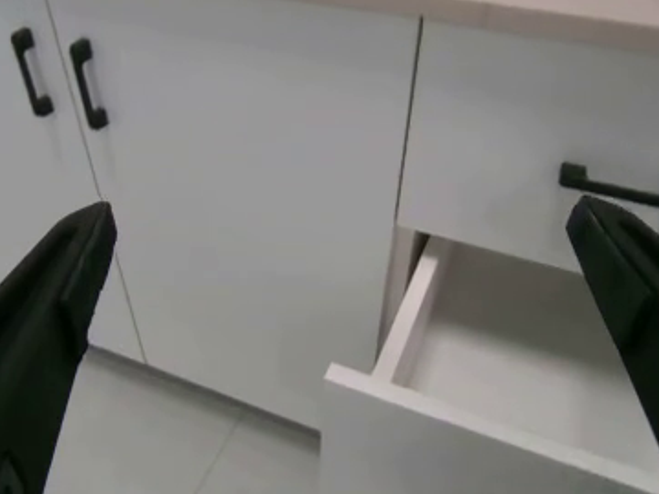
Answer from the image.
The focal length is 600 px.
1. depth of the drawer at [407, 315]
From where the picture was taken, the drawer at [407, 315] is about 21.8 inches away.
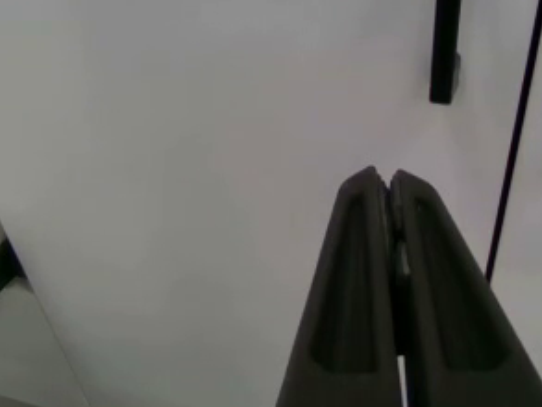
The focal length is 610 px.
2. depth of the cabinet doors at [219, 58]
From where the picture was taken, the cabinet doors at [219, 58] is about 13.3 inches away.
